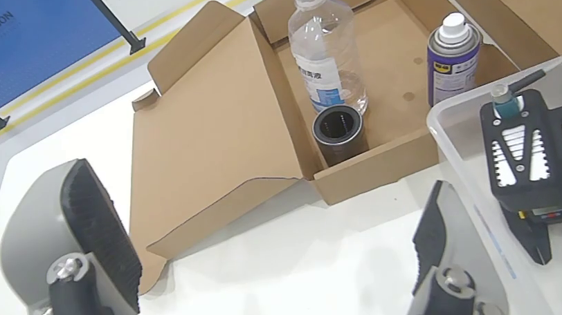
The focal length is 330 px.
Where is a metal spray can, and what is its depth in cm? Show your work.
Location: (451, 60)
Edge pixels: (427, 60), (477, 60)
Apparent span = 477 − 427 = 50 px
Physical span ≈ 4.3 cm
Depth = focal length × physical span ÷ apparent span = 330 × 4.3 ÷ 50 = 28.4 cm
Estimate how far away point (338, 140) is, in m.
0.320
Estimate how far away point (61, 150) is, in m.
0.643
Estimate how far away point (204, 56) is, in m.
0.534
